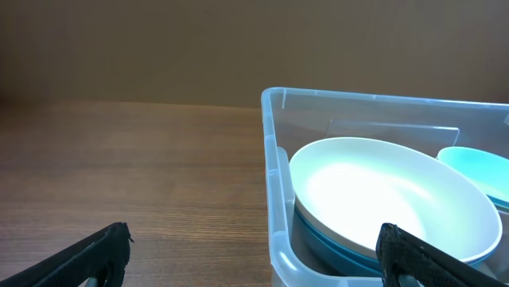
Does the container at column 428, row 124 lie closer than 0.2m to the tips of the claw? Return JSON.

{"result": false}

